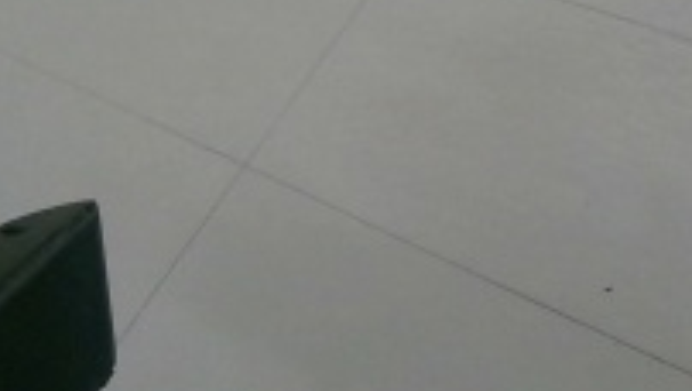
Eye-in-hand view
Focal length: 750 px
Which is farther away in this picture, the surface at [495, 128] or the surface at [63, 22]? the surface at [63, 22]
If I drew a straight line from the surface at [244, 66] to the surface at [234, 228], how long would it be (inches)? 2.2 inches
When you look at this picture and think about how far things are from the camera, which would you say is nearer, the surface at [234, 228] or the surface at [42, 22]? the surface at [234, 228]
